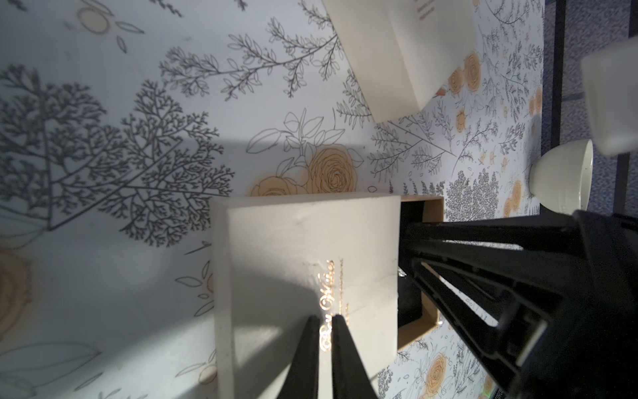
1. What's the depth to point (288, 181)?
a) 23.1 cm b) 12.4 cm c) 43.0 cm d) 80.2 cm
b) 12.4 cm
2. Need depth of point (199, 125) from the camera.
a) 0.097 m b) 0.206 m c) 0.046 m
a) 0.097 m
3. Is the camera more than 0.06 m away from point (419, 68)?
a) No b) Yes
b) Yes
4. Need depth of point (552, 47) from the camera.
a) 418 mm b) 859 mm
a) 418 mm
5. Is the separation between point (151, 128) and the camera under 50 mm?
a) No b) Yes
a) No
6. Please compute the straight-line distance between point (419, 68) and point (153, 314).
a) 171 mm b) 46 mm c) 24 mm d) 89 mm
a) 171 mm
